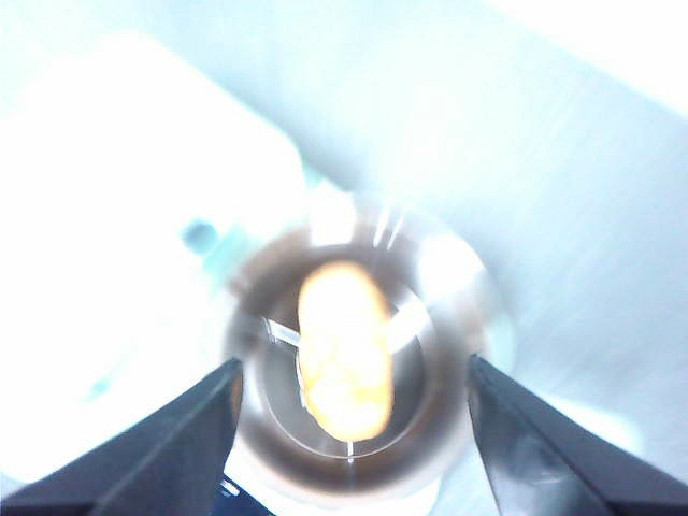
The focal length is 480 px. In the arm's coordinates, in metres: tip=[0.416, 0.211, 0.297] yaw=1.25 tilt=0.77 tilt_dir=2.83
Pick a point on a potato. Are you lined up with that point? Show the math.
Potato: at (359, 386)
Where the gripper would land if lowered vertically: (353, 415)
Error right in the picture ≈ 0.002 m
Error up in the picture ≈ 0.012 m
Picture right, in the arm's axes = (cos(yaw), sin(yaw)) = (cos(1.25), sin(1.25)) = (0.315, 0.949)
Picture up, in the arm's axes = (-sin(yaw), cos(yaw)) = (-0.949, 0.315)
Move = error right * picture right + error up * picture up = 0.002 * (0.315, 0.949) + 0.012 * (-0.949, 0.315) = (-0.011, 0.006) m
Target = tip + move = (0.416, 0.211) + (-0.011, 0.006) = (0.405, 0.217) m
Length of the move = sqrt((-0.011)^2 + 0.006^2) = 0.013 m
Lined up (within 0.02 m)? 0.013 < 0.02, so yes
